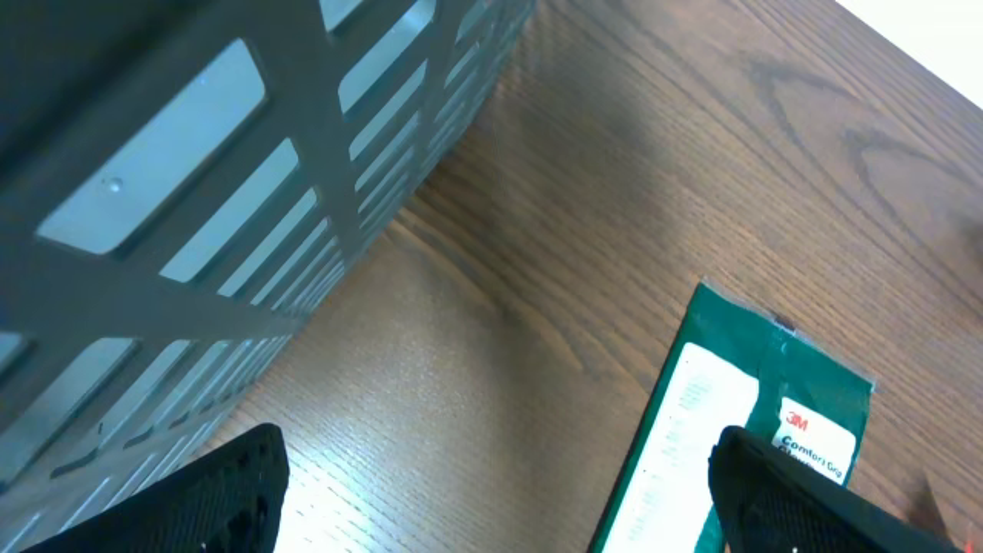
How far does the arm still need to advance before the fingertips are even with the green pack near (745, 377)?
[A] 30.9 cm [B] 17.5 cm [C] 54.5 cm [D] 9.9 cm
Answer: B
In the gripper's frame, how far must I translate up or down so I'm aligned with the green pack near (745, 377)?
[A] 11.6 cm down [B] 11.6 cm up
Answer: A
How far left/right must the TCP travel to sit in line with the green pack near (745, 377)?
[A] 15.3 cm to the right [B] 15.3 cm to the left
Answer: A
